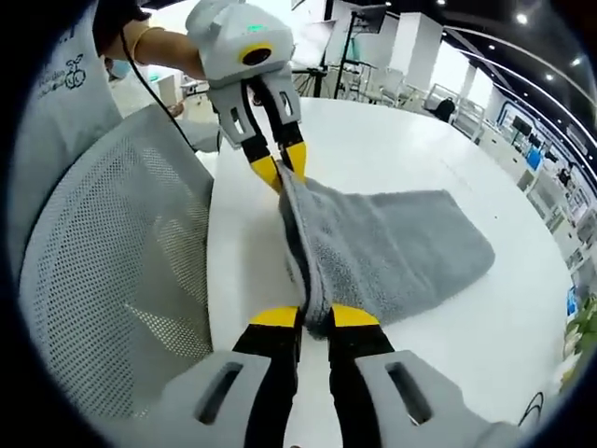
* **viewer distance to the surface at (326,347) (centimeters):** 15.9
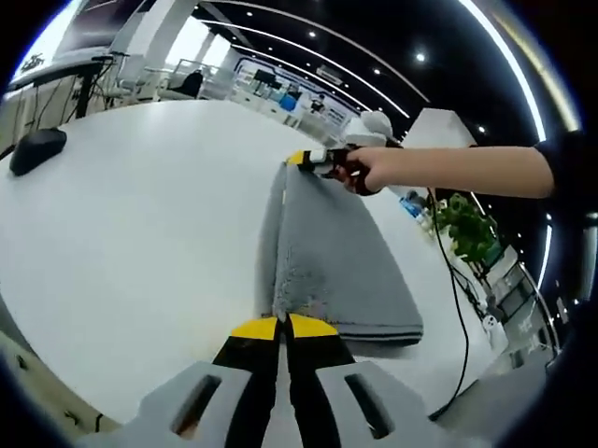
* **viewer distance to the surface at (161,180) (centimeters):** 17.6
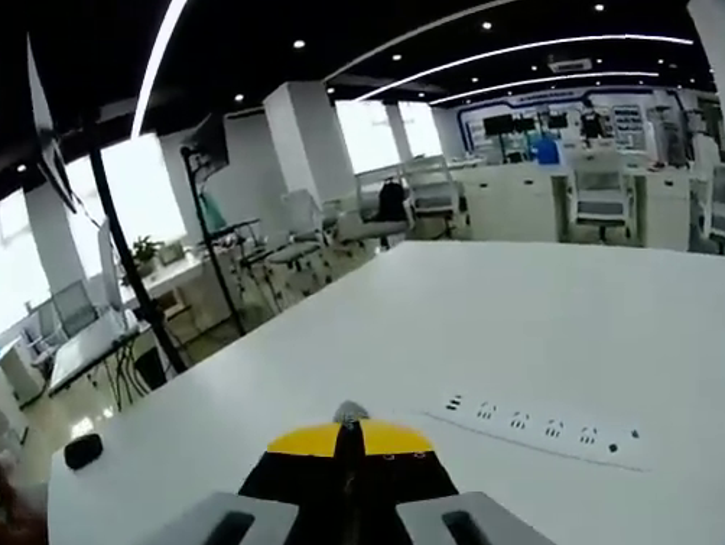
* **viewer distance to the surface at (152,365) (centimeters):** 171.9
